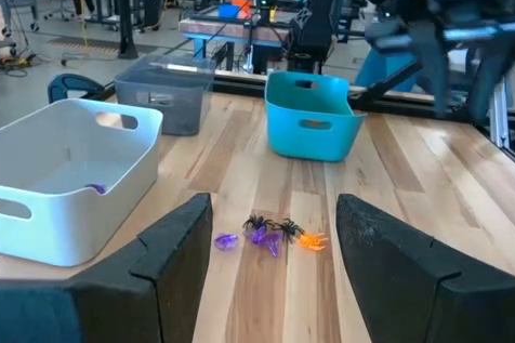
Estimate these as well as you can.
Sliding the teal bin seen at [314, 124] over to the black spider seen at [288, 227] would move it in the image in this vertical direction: down.
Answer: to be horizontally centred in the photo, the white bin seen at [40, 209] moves right.
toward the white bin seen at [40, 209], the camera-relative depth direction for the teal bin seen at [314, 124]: closer
